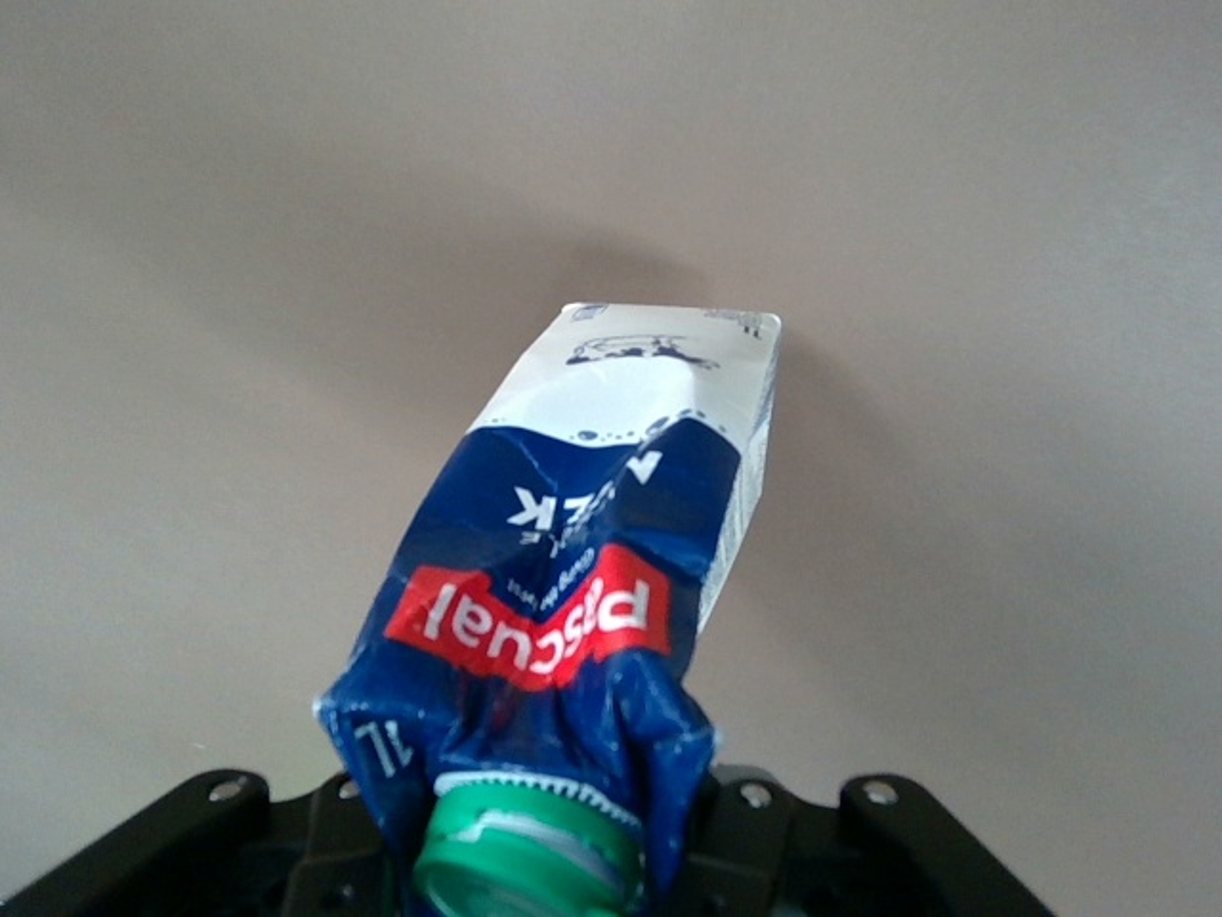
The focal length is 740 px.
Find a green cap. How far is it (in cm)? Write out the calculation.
Position in the image: (526, 860)
Edges: (422, 850), (640, 850)
Apparent span = 640 - 422 = 218 px
Actual span ≈ 2.8 cm
Depth = focal length · actual span / apparent span = 740 · 2.8 / 218 = 9.5 cm
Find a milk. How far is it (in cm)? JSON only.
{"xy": [598, 554], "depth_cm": 12.1}
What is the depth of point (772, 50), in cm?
25.2
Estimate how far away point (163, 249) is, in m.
0.33
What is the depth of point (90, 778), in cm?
52.9
